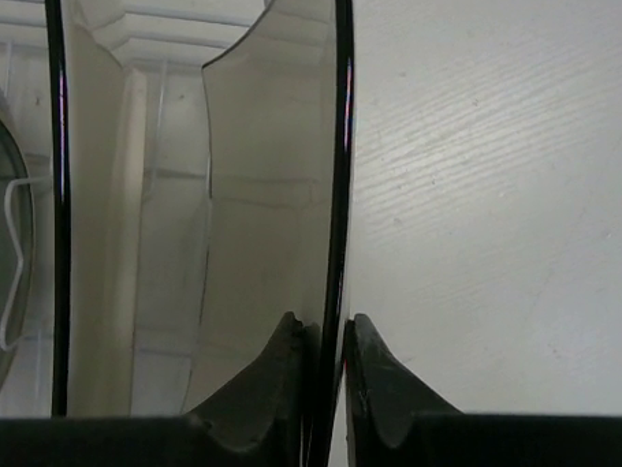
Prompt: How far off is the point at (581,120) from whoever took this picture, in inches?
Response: 12.9 inches from the camera.

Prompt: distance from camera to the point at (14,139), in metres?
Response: 0.259 metres or so.

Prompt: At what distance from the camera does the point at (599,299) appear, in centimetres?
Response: Its depth is about 33.4 centimetres.

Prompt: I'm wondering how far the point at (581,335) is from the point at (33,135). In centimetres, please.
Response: Roughly 36.6 centimetres in a straight line.

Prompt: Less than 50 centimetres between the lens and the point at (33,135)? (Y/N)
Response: Y

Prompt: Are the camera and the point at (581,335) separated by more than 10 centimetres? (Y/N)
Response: Y

